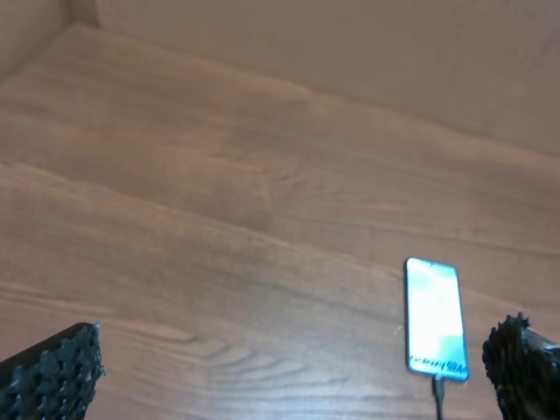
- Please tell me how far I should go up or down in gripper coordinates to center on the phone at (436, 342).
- Down: 28.7cm
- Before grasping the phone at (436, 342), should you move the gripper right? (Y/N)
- Y
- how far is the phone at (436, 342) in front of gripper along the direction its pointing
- Roughly 28.5cm
